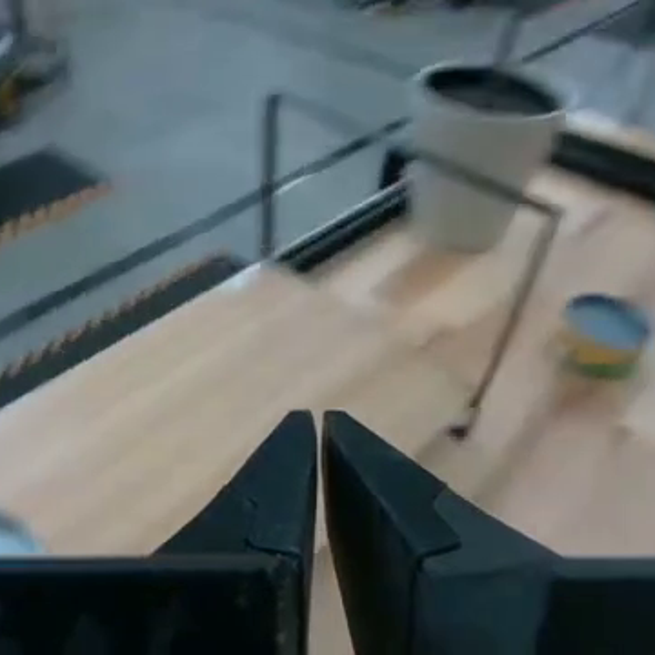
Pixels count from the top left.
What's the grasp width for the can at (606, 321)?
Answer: 61 millimetres
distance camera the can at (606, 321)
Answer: 449 millimetres
